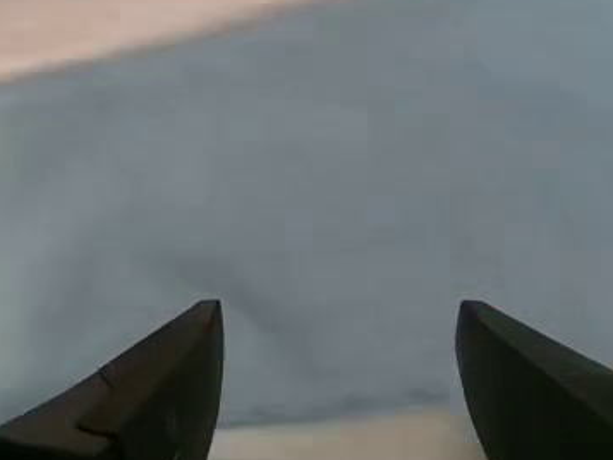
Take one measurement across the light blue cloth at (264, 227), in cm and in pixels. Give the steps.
Physical size ~ 19.4 cm
Edge pixels: (237, 28), (290, 417)
Size in the image = sqrt((290 - 237)**2 + (417 - 28)**2) = 393 px
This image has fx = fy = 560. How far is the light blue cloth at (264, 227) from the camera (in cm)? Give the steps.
Depth = focal length * physical size / size in the image = 560 * 19.4 / 393 = 27.6 cm
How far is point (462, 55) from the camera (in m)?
0.26
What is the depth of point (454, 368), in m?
0.25
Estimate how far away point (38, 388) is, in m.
0.29
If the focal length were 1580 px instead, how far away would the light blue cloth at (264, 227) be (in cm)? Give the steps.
Depth = focal length * physical size / size in the image = 1580 * 19.4 / 393 = 78.0 cm
